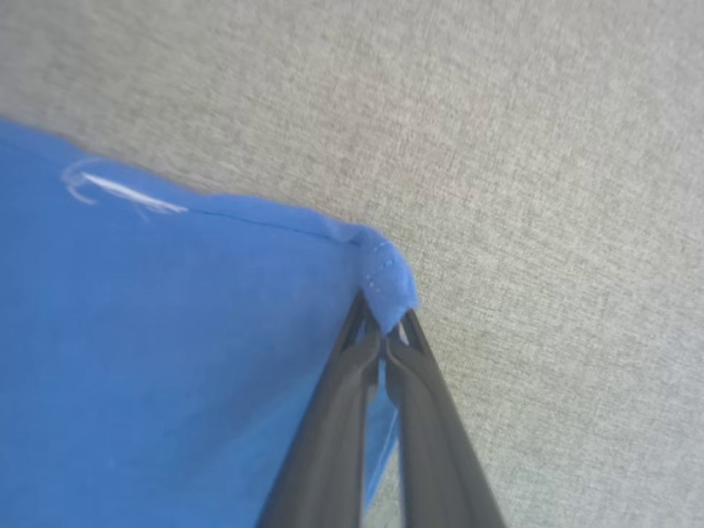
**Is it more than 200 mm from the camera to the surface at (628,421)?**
Nope

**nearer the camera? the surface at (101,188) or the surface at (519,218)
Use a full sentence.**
In the depth comparison of the surface at (101,188) and the surface at (519,218), the closer one is the surface at (101,188).

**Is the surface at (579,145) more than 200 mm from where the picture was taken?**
Nope

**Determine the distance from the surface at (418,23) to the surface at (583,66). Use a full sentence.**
The actual distance between the surface at (418,23) and the surface at (583,66) is close to 60 mm.

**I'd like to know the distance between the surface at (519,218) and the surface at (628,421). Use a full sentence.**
The surface at (519,218) and the surface at (628,421) sit about 88 mm from each other.

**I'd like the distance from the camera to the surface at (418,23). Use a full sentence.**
The camera is separated from the surface at (418,23) by 110 mm.

